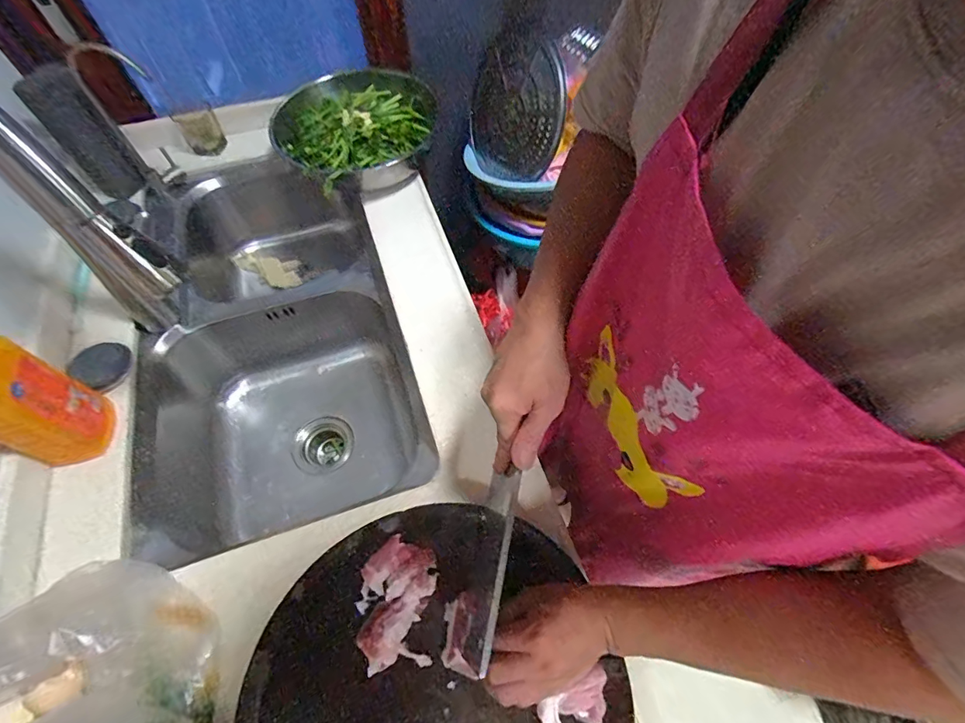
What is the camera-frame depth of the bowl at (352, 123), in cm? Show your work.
Edge pixels: (268, 127), (434, 127)
True span parallel to the image plane ≈ 30.9 cm
Span in pixels = 434 - 268 = 166 px
Focal length ≈ 450 px
Depth = focal length · true span / span in pixels = 450 · 30.9 / 166 = 83.8 cm
